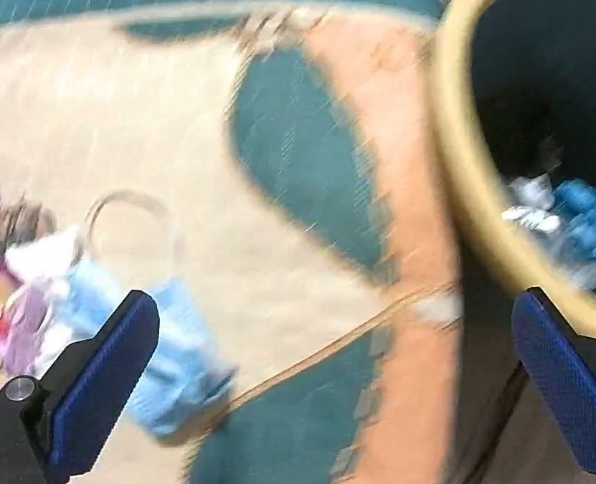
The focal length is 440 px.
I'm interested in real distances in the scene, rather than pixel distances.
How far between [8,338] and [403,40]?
263mm

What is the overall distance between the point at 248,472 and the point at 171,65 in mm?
216

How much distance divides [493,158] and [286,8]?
0.742ft

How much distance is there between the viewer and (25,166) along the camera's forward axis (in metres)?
0.230

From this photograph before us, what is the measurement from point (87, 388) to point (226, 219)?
5.43 inches

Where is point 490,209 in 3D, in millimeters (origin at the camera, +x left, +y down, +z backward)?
(-80, -12, -171)

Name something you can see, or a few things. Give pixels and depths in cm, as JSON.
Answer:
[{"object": "mask", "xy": [176, 366], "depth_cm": 16.5}]

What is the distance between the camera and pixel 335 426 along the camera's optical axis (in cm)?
17.9

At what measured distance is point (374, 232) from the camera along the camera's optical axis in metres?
0.199

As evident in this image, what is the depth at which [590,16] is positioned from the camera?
234mm

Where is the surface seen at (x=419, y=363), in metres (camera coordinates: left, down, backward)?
(-0.052, 0.055, -0.185)

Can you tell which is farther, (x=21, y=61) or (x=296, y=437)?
(x=21, y=61)

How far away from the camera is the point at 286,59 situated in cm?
22.4

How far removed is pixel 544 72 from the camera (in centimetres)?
29.3

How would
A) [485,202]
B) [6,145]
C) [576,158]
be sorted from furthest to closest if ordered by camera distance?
[576,158], [6,145], [485,202]

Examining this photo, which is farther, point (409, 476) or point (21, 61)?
point (21, 61)

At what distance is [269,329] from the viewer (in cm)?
19.3

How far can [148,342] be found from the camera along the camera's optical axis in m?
0.109
